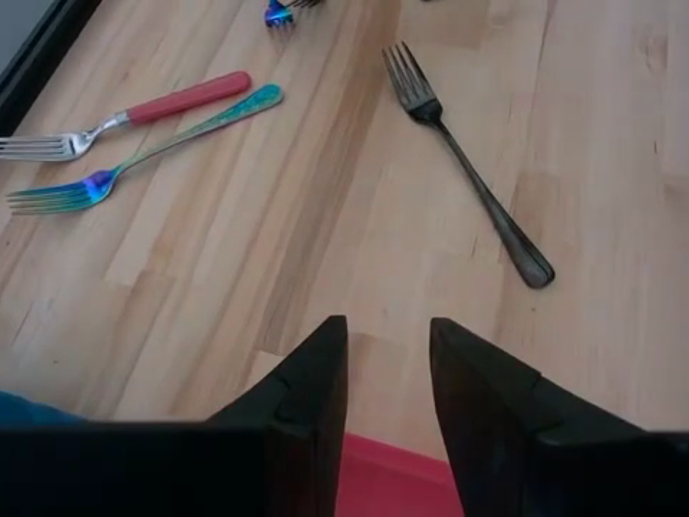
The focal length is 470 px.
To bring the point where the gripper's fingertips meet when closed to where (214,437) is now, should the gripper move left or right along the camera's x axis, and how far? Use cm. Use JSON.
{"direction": "left", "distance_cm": 2.3}

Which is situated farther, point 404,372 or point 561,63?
point 561,63

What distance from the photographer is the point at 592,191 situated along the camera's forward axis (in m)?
0.30

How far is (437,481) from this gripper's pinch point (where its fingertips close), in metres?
0.17

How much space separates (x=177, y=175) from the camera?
0.34m

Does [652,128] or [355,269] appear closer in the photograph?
[355,269]

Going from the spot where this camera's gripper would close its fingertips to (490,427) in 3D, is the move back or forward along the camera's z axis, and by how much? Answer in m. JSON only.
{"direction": "back", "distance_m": 0.036}

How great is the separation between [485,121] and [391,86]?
0.08 meters

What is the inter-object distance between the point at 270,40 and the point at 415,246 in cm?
22.0

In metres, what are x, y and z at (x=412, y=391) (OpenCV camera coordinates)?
(0.039, 0.076, 0.265)

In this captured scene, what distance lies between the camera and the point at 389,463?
250 millimetres

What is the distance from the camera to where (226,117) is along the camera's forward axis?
354mm

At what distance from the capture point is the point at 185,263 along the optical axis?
31.2 centimetres

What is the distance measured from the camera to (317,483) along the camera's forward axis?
0.201ft

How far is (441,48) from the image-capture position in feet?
1.20

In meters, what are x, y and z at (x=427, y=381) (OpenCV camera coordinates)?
(0.048, 0.071, 0.267)

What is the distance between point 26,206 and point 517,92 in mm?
370

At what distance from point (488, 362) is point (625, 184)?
0.28 meters

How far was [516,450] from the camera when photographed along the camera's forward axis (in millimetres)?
65

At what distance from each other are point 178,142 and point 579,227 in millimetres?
288

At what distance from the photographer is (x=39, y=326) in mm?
303

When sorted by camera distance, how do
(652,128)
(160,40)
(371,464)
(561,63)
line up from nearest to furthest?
(371,464), (652,128), (561,63), (160,40)

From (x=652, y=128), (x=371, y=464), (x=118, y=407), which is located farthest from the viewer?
(x=652, y=128)

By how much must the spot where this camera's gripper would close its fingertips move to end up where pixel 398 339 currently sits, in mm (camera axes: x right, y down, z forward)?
(19, 29, 169)

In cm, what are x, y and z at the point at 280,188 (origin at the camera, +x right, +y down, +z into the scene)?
(-4.5, -4.9, 32.9)

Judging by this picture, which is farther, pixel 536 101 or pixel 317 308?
pixel 536 101

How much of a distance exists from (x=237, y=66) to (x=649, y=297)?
1.119 feet
